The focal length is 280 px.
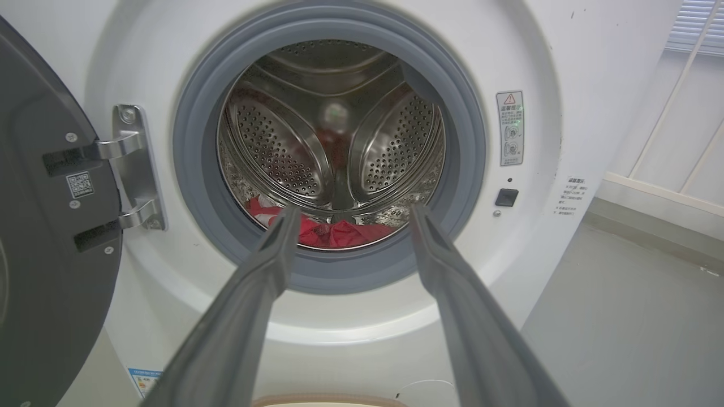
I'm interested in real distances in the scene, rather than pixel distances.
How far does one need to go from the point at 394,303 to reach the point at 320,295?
0.108m

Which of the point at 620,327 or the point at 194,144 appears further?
the point at 620,327

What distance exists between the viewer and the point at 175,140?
28.4 cm

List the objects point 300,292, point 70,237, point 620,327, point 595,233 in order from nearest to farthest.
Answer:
point 70,237, point 300,292, point 620,327, point 595,233

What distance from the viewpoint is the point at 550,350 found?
69.8cm

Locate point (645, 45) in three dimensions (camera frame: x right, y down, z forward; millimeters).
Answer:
(267, -141, 247)

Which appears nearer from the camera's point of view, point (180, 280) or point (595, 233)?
point (180, 280)

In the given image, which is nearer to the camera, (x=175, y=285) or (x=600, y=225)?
(x=175, y=285)

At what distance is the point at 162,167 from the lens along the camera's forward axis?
29.8 centimetres

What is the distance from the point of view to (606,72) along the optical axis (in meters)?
0.257

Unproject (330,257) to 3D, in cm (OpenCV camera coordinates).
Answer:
(-4.9, 9.9, 44.0)

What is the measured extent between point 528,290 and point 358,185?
0.507 meters

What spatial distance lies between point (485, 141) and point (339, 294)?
27.5 cm

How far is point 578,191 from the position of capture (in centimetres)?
31.4

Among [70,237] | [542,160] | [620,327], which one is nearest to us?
[70,237]

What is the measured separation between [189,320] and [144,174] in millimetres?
208

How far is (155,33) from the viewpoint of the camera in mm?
242

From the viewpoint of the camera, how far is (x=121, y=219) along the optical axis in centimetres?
27.7

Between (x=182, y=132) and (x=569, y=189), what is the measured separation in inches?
16.67

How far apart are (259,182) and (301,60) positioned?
31.1cm

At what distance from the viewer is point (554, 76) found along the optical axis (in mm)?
259

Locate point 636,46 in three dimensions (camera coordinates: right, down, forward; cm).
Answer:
(25.8, -14.0, 24.7)

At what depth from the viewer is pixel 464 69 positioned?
0.885 ft
